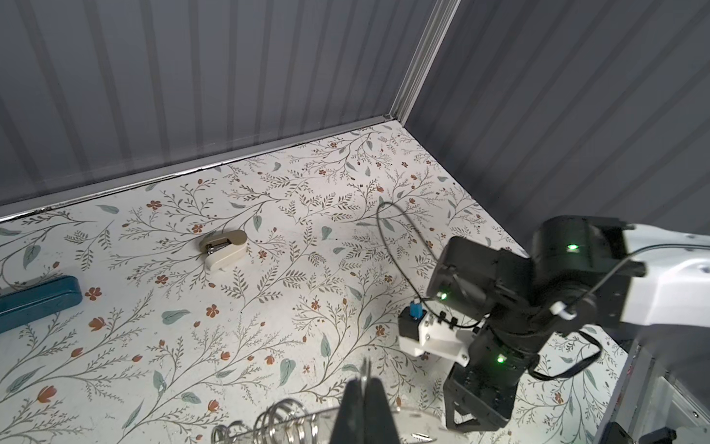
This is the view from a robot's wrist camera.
Of the two, the surface at x=78, y=51 and the surface at x=651, y=399, the one nearest the camera is the surface at x=78, y=51.
From the lens, the surface at x=415, y=180 is about thirty inches away.
The z-distance from the camera to the surface at x=355, y=67 is twenty-eight inches.
The straight-line distance between the surface at x=420, y=425 and the surface at x=575, y=26 is twenty-six inches.
In this image, the depth of the surface at x=575, y=26 is roughly twenty-two inches.
The distance between the lens and the surface at x=420, y=425 is eighteen inches.
Between the surface at x=415, y=180 and the surface at x=273, y=76, the distance is fourteen inches.
From where the picture was taken, the surface at x=273, y=76 is about twenty-three inches away.
